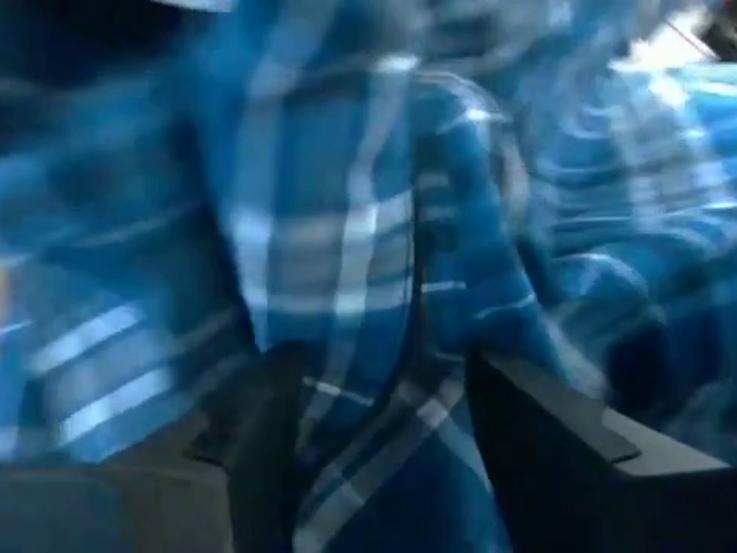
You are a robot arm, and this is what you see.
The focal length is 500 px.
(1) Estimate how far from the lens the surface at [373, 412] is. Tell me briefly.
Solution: Somewhere near 10.1 cm.
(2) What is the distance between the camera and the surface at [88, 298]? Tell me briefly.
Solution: Roughly 10.8 cm.
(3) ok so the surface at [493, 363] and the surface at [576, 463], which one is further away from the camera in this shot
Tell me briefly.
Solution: The surface at [493, 363] sits farther back.
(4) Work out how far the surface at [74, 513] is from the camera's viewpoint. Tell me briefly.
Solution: Roughly 3.4 cm from the viewpoint.
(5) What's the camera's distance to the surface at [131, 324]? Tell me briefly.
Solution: The surface at [131, 324] sits about 10.7 cm away.
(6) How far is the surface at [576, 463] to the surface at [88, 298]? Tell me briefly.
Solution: Just about 10.1 cm.
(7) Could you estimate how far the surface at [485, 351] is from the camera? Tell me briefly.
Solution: Depth: 9.9 cm.
